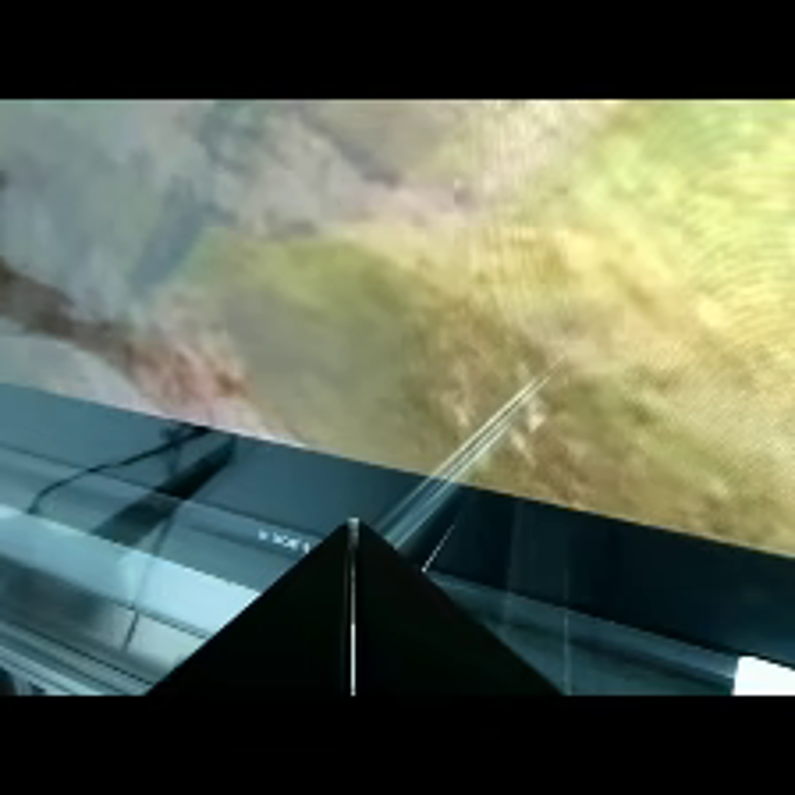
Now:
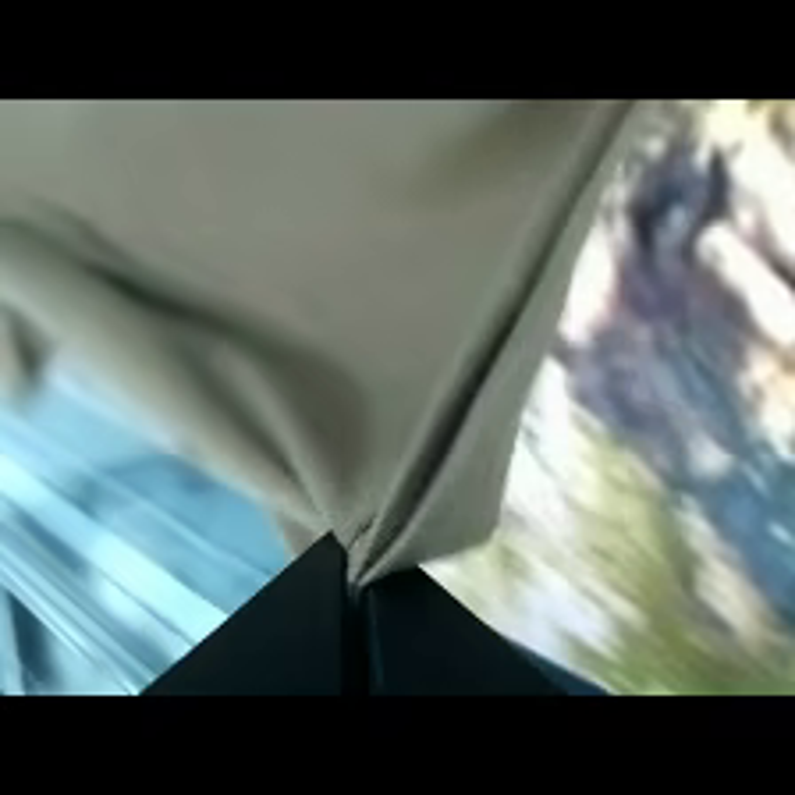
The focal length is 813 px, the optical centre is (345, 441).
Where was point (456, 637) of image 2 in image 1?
on the gripper
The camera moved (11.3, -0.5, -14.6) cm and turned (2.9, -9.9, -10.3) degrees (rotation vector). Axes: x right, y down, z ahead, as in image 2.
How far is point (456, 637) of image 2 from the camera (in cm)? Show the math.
Match in image 1: it moves with the camera, so can't triangulate
Depth ≈ 14.0 cm
